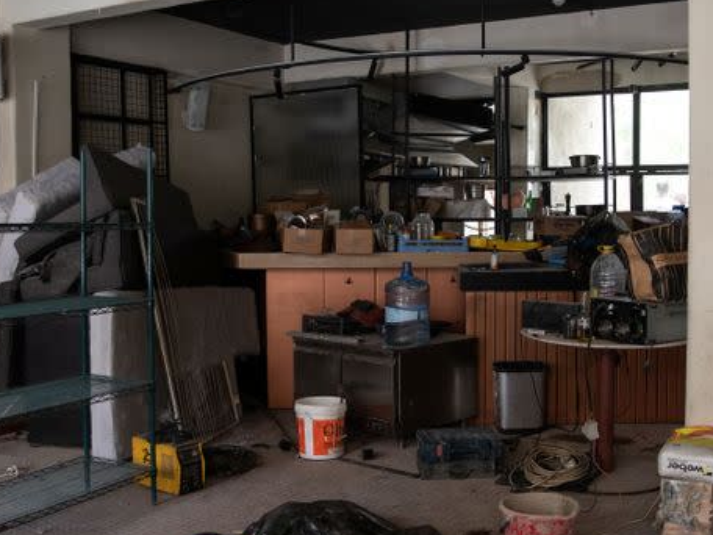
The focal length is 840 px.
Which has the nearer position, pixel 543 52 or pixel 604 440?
pixel 604 440

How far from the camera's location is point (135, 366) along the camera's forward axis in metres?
4.82

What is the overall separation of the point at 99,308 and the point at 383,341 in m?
1.70

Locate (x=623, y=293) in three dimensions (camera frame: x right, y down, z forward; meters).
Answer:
(1.37, 0.13, 4.25)

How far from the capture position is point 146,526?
382cm

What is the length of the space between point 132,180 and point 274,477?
2.04m

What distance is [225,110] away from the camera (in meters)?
8.01

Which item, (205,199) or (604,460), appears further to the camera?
(205,199)

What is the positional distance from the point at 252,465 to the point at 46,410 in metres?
1.32

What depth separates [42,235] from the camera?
505 cm

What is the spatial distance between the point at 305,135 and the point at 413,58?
128 centimetres

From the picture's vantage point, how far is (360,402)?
5.03 metres

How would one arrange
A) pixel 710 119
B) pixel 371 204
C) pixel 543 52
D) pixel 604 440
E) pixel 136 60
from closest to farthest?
pixel 710 119 → pixel 604 440 → pixel 543 52 → pixel 136 60 → pixel 371 204

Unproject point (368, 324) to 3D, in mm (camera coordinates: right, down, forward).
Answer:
(76, 351, 5206)

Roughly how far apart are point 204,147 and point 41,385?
4.14 metres

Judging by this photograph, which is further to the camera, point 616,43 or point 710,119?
point 616,43

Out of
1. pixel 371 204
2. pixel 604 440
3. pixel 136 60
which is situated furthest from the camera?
pixel 371 204

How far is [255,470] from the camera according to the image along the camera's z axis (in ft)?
15.0

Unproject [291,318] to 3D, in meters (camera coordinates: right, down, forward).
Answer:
(-0.44, 0.35, 5.83)

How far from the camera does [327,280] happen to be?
577cm

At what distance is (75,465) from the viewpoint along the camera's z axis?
14.8 ft

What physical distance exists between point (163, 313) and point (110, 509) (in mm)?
1280

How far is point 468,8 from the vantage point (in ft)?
23.7
